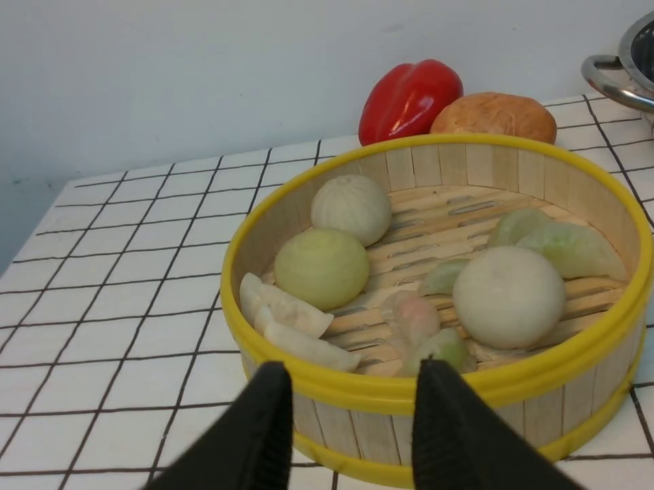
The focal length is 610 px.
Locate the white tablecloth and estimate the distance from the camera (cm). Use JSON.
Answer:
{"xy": [105, 271], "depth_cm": 46.2}

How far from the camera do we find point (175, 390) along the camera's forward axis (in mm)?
347

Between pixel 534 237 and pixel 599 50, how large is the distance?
0.296 metres

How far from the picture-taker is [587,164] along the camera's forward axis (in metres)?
0.337

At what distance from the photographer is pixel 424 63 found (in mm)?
488

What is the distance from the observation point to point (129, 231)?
0.505 meters

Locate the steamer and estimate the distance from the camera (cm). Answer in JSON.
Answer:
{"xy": [589, 401], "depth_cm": 25.6}

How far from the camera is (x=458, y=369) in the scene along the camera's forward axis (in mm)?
277

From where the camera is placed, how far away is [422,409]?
10.5cm

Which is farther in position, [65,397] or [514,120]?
[514,120]

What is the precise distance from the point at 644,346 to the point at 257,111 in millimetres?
387

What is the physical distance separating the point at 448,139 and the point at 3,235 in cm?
50.4

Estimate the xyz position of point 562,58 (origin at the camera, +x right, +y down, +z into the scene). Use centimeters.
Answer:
(20.3, -16.2, 53.2)

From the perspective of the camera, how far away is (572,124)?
1.660 ft

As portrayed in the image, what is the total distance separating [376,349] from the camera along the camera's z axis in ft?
1.001

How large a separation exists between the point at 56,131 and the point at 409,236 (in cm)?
38.7

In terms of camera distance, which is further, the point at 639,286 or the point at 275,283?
the point at 275,283

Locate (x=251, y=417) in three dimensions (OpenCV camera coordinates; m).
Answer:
(-0.011, 0.026, 0.091)

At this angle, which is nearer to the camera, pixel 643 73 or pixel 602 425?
pixel 602 425
